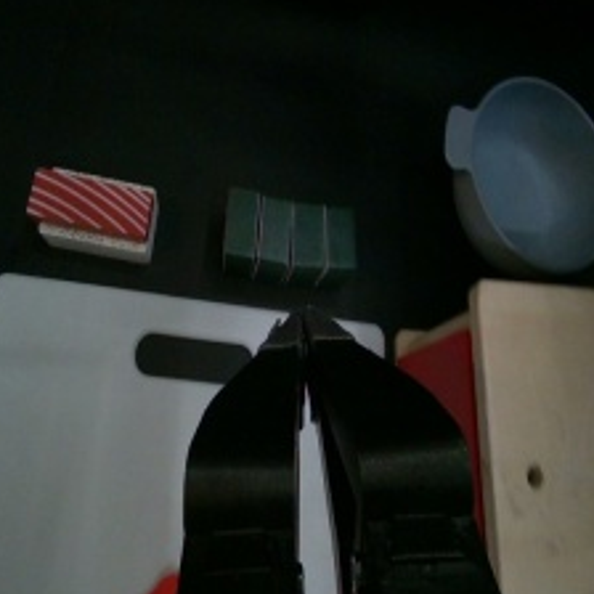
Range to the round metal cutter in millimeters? No round metal cutter in this image.
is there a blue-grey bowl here Yep.
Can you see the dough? Nope.
